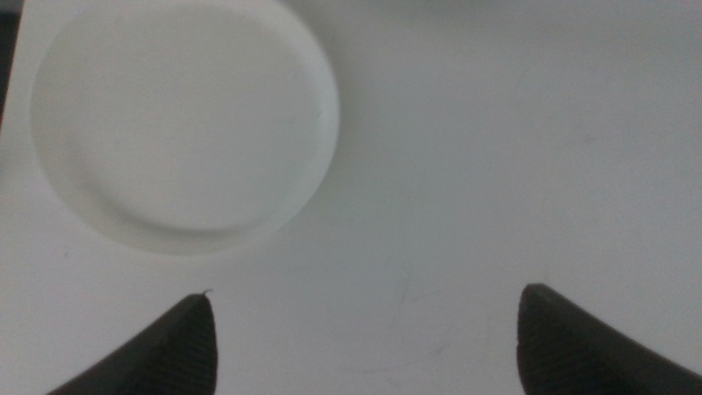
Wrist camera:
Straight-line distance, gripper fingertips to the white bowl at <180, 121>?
247 millimeters
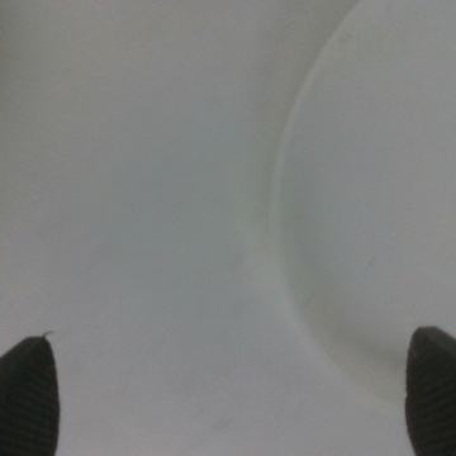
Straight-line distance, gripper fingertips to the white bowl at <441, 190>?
138 millimeters
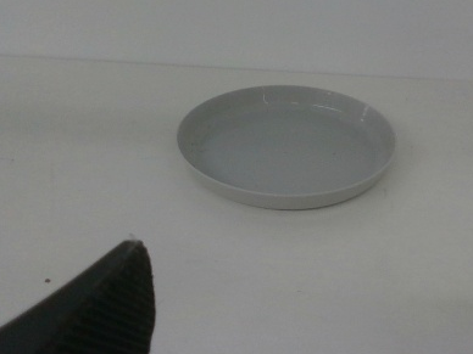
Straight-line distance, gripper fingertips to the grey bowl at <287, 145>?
362 millimeters
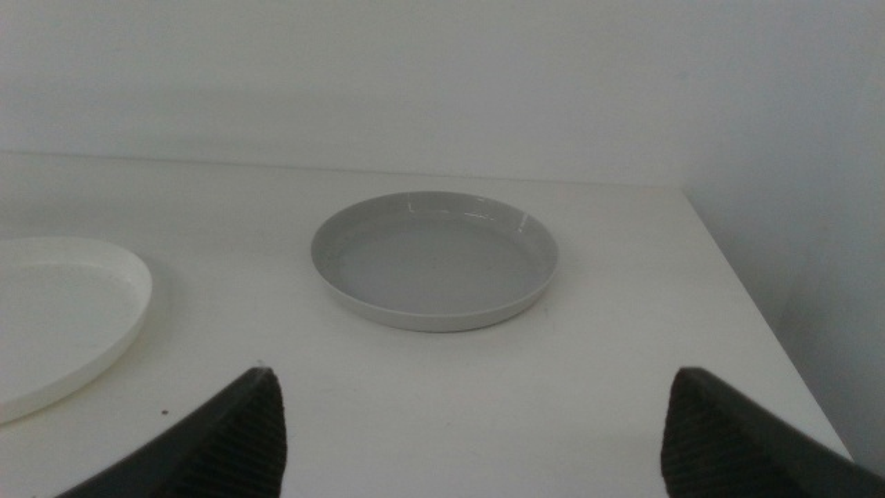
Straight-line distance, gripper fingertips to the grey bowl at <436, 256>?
366 millimeters
